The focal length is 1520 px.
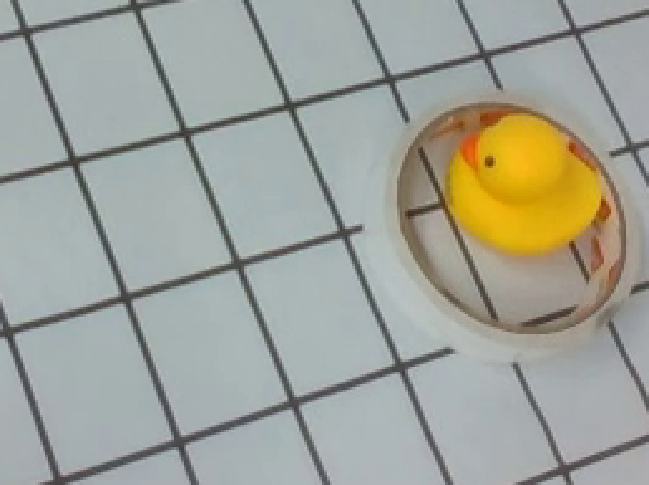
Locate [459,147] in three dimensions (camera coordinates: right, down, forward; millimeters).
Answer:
(44, -32, 505)

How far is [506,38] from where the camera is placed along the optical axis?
1.786 feet

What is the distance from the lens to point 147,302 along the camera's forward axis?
0.465 m

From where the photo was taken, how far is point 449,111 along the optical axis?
510 millimetres

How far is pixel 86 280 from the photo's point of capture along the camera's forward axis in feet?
1.511

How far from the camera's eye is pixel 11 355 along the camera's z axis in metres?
0.445

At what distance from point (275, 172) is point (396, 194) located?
0.040m

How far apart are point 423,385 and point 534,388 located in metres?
0.038

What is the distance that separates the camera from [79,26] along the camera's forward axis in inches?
19.23

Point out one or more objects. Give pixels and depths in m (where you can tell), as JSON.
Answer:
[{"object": "small round ring", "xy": [509, 237]}, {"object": "yellow rubber duck", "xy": [526, 184], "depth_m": 0.488}]

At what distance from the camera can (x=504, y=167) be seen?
0.487 metres

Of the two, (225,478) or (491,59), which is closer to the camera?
(225,478)

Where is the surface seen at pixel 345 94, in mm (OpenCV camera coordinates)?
(7, -50, 514)

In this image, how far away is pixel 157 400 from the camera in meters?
0.456

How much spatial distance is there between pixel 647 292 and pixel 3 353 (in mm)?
221

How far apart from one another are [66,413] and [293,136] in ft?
0.401
